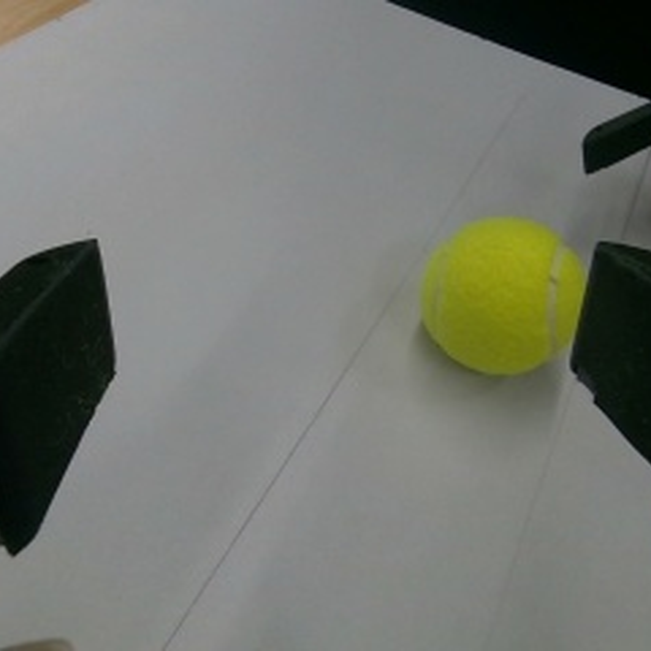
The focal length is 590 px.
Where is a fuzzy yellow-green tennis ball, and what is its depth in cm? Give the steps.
Pixel: (503, 283)
Endpoints: (503, 218), (503, 372)
Span in the image = 372 − 218 = 154 px
Physical span ≈ 6.2 cm
Distance = focal length × physical span ÷ span in the image = 590 × 6.2 ÷ 154 = 23.8 cm
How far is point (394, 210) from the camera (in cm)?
32.9
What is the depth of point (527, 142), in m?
0.388
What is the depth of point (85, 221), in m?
0.293
